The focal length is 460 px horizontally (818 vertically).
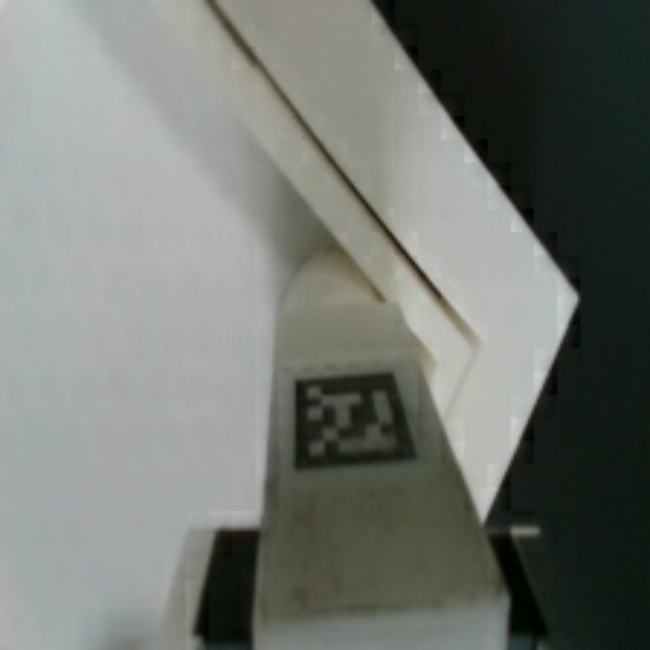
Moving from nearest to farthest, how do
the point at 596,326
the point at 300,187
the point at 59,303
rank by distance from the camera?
the point at 300,187 < the point at 59,303 < the point at 596,326

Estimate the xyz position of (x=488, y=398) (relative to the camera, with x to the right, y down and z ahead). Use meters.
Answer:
(0.044, 0.012, 0.126)

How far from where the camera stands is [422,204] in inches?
4.48

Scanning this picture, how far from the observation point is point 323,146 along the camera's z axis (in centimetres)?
11.0

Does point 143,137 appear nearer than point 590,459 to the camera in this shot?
Yes

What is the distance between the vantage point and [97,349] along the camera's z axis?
136mm

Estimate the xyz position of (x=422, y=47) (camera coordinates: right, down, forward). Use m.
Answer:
(0.027, -0.044, 0.133)

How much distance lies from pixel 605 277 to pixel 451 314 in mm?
69

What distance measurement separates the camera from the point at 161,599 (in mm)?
152

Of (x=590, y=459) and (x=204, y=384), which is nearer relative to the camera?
(x=204, y=384)

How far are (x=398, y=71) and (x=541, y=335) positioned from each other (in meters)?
0.06

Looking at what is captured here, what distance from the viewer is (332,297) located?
11.3 cm

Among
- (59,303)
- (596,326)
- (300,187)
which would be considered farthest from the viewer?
(596,326)

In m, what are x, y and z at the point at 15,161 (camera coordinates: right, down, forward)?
(-0.085, -0.024, 0.125)

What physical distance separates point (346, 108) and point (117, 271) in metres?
0.07

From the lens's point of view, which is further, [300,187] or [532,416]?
[532,416]

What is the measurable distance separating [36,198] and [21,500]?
0.05 m

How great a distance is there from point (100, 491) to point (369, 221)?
0.10m

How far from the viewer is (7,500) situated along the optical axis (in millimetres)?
140

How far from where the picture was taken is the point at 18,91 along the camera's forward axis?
0.400ft

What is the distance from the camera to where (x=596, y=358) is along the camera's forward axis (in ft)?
0.52

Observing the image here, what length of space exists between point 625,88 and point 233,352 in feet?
0.43

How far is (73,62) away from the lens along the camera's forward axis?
4.81 inches
